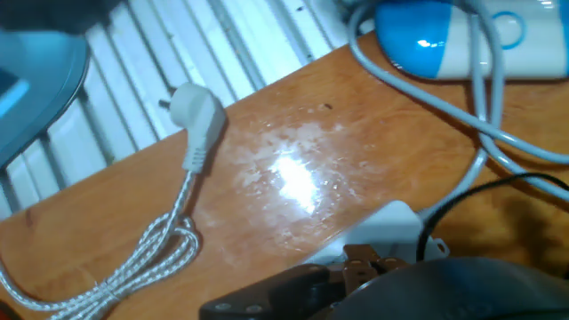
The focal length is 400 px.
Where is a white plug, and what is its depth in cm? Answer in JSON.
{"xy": [197, 120], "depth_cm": 29.8}
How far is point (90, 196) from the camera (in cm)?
32.8
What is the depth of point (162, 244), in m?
0.293
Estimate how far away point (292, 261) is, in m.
0.309
